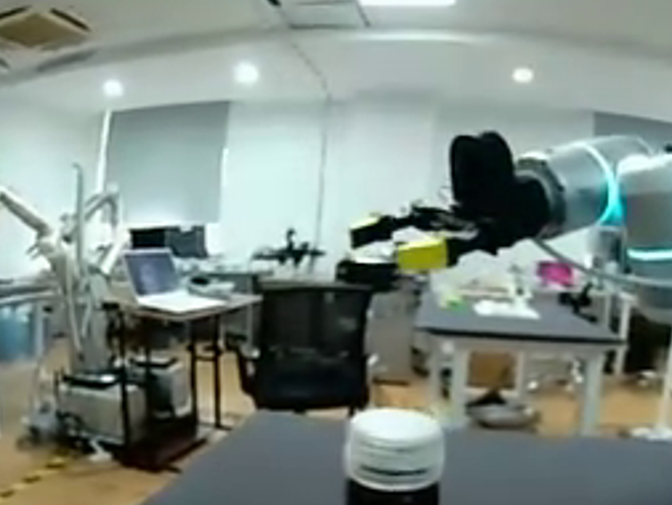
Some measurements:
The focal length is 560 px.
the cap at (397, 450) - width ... 0.037 metres
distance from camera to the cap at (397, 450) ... 0.211 metres
